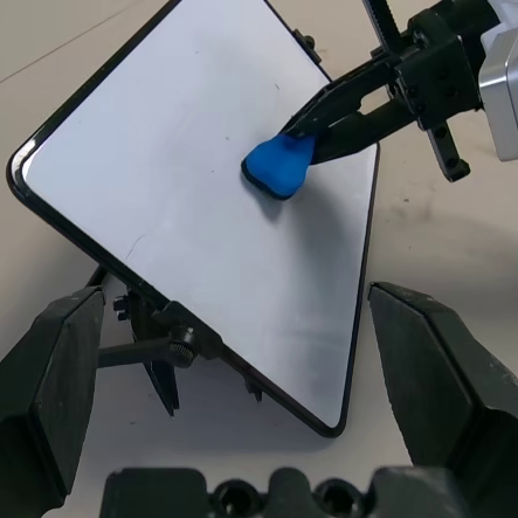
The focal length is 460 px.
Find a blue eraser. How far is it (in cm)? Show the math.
Pixel: (276, 166)
Opposite edges: (265, 142), (303, 180)
Apparent span = sqrt((303 - 265)**2 + (180 - 142)**2) = 54 px
Physical span ~ 3.2 cm
Distance = focal length * physical span / apparent span = 460 * 3.2 / 54 = 27.3 cm
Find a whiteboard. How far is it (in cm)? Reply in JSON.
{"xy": [140, 166], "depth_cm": 21.1}
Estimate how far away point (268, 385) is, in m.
0.222
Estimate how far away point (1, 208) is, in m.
0.328
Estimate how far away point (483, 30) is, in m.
0.229
